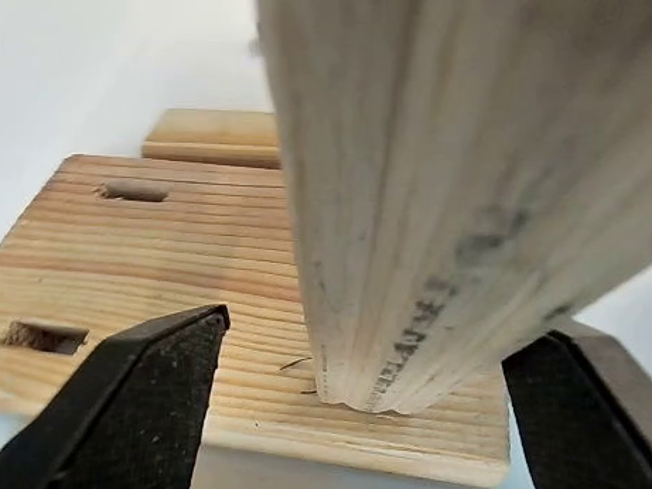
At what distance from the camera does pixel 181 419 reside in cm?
7.7

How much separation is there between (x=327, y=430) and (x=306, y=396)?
14 mm

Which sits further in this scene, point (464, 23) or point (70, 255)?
point (70, 255)

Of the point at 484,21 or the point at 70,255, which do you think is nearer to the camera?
the point at 484,21

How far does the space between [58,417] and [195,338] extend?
0.030 m

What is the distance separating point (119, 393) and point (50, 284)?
0.507 feet

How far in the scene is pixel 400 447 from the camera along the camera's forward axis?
0.442 feet

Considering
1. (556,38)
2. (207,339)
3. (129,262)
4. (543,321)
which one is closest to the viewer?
(556,38)

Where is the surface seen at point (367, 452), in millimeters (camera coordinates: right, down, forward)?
(14, 70, 137)

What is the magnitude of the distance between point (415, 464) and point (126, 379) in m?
0.108

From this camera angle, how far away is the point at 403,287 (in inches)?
2.45

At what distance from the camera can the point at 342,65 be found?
0.135 feet

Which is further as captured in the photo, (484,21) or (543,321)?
(543,321)

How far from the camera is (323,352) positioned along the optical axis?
10.2 cm

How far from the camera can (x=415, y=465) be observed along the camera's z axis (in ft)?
0.447

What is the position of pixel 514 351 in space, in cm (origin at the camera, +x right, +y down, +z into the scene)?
(3.6, 2.0, 7.9)

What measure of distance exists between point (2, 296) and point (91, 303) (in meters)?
0.040

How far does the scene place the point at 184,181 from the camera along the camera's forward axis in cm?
22.7

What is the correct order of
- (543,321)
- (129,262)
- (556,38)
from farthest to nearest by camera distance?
(129,262)
(543,321)
(556,38)

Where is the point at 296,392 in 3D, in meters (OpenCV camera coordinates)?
(-0.011, 0.053, 0.148)

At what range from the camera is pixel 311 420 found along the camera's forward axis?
14.2cm

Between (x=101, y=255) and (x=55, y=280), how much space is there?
0.020 m

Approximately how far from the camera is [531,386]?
74mm
